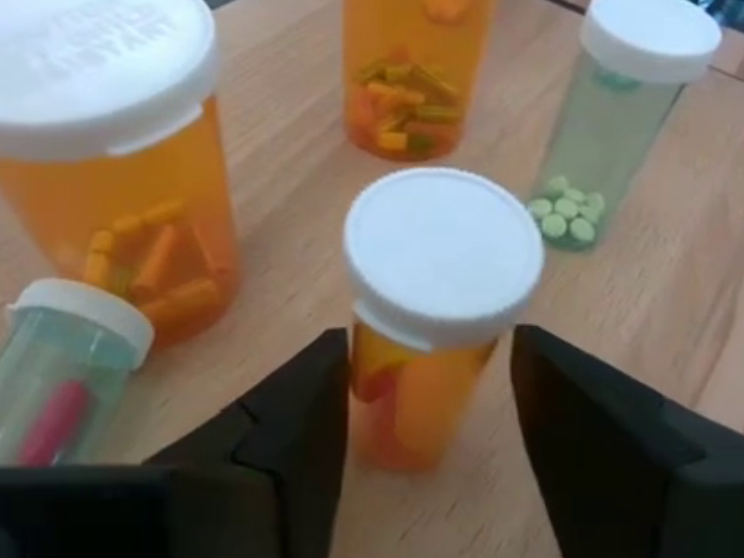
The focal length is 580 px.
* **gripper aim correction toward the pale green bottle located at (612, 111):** right by 41 millimeters / up by 41 millimeters
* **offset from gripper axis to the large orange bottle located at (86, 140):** left by 51 millimeters / up by 42 millimeters
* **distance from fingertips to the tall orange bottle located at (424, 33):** 79 millimeters
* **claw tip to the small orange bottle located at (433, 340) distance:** 38 millimeters
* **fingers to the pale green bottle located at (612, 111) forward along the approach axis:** 31 millimeters
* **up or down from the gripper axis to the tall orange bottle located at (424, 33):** up
